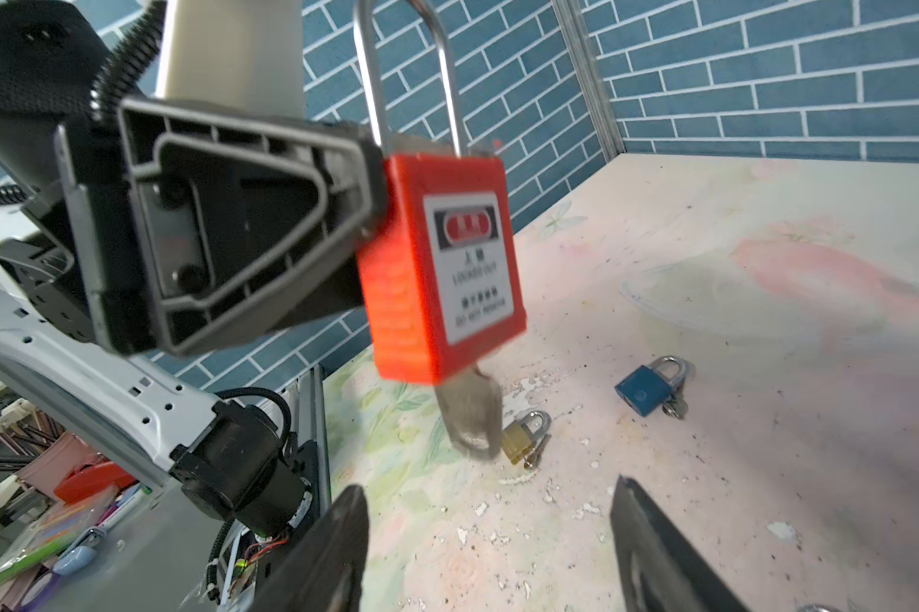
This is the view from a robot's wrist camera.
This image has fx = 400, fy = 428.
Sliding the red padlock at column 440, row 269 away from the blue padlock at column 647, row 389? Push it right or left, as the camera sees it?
left

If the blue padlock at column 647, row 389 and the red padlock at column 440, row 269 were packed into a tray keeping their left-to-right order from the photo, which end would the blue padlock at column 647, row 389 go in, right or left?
right

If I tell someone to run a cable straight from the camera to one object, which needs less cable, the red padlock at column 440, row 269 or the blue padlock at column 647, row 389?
the red padlock

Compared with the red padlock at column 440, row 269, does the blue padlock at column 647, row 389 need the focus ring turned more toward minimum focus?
no

